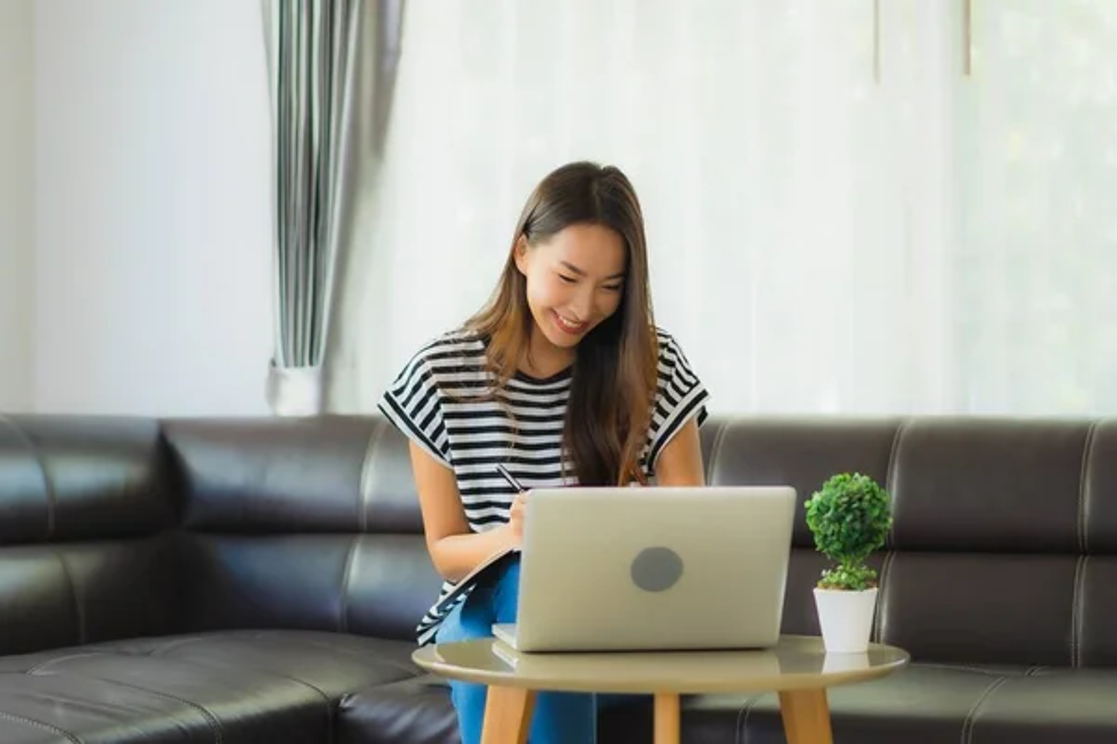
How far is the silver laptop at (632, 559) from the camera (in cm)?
201.6
